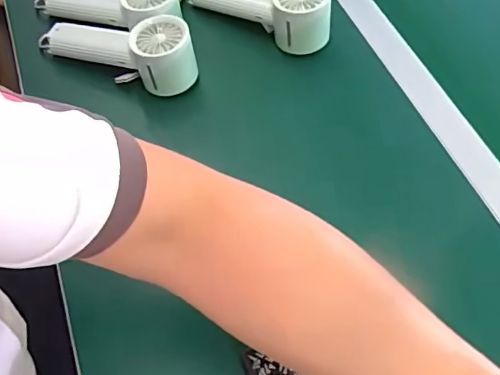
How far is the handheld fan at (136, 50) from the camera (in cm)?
57.0
